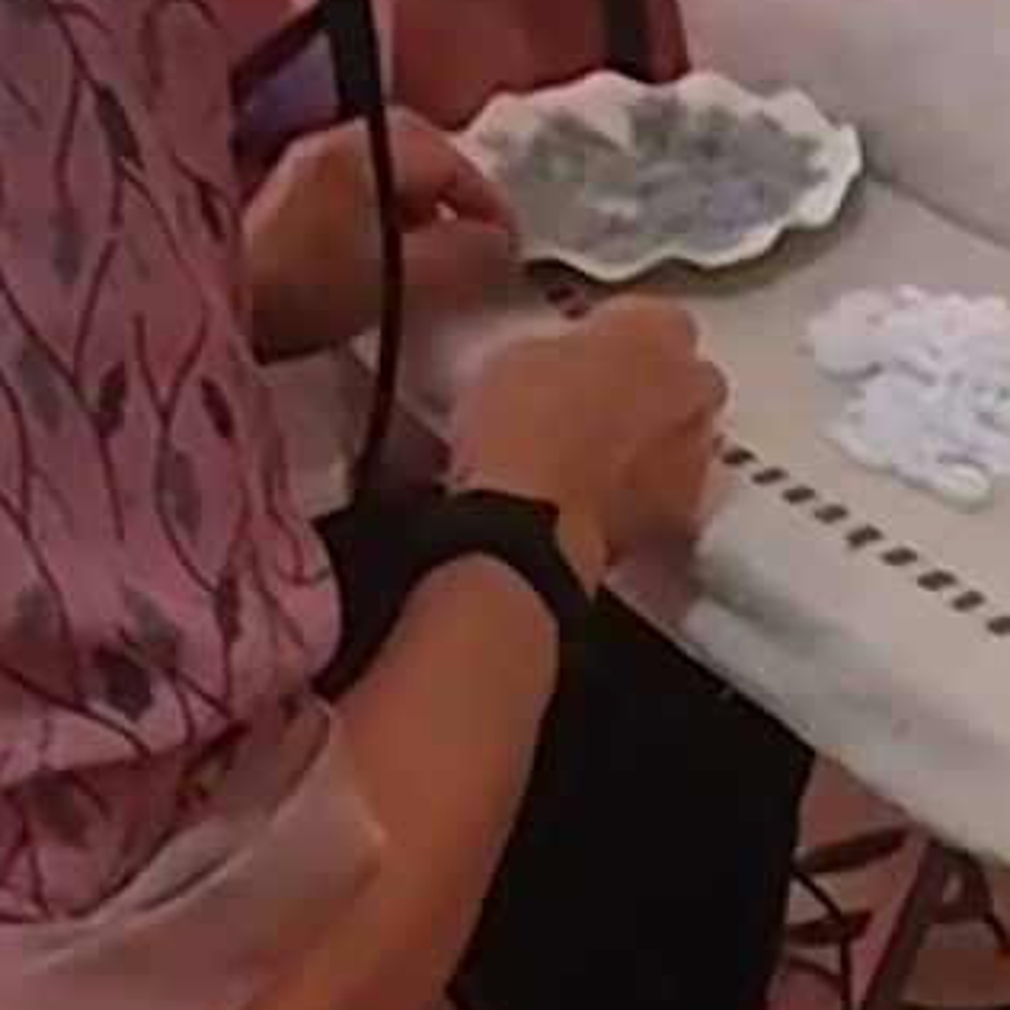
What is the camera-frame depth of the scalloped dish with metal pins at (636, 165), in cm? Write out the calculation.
Opposite edges: (496, 183), (856, 131)
Real size across the view ≈ 15.1 cm
Size in pixels = √((856 - 496)² + (183 - 131)²) = 364 px
Focal length ≈ 2300 px
Distance from the camera = focal length · real size / size in pixels = 2300 · 15.1 / 364 = 95.4 cm
